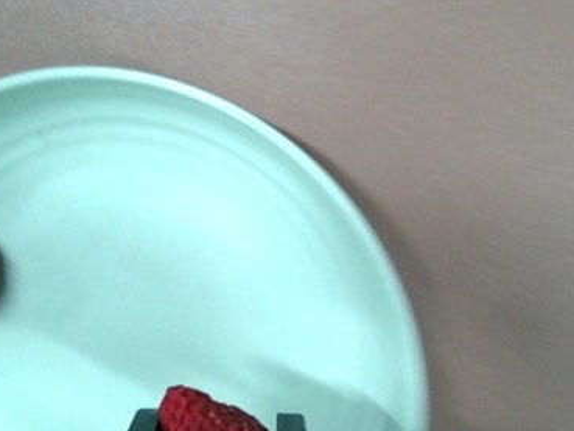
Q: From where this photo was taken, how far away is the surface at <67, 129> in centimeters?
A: Roughly 18.5 centimeters from the viewpoint.
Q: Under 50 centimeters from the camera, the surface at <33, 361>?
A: yes
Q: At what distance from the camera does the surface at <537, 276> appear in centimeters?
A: Around 18.3 centimeters.
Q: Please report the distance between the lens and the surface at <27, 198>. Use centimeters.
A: It's 19.5 centimeters away.
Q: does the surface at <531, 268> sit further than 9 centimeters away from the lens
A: yes
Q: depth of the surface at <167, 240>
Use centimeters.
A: It's roughly 19.2 centimeters from the lens.
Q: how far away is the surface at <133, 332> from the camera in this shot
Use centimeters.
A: Depth: 19.8 centimeters.
